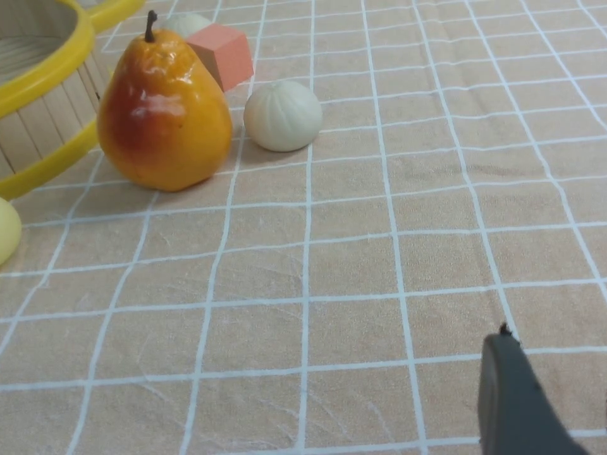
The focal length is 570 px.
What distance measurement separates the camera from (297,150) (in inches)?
14.80

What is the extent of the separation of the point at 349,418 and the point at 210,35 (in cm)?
31.4

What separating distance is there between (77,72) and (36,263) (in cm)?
13.6

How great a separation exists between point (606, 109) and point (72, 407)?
13.82 inches

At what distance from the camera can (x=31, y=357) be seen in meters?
0.277

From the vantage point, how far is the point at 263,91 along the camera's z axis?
0.372 metres

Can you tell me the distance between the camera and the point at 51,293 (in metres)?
0.308

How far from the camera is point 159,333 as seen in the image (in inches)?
10.90

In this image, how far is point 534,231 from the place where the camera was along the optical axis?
0.957ft

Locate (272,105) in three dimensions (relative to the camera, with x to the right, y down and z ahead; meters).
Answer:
(-0.019, -0.076, 0.362)

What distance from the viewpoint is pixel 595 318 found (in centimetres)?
24.6

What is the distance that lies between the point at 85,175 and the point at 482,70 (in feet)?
0.948

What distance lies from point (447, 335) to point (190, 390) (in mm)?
115

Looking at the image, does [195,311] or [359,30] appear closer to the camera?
[195,311]

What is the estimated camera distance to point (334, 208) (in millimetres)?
328

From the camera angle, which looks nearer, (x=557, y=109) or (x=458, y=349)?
(x=458, y=349)

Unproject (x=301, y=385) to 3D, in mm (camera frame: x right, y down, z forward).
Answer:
(-1, 67, 244)

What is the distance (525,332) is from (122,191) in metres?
0.252

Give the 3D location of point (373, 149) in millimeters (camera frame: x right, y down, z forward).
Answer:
(45, -50, 366)

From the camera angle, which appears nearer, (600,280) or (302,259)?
(600,280)

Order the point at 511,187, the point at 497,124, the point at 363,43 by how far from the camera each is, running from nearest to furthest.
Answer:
the point at 511,187 < the point at 497,124 < the point at 363,43

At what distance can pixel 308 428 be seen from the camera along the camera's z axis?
9.00 inches

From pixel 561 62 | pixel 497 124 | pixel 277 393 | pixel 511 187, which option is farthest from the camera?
pixel 561 62
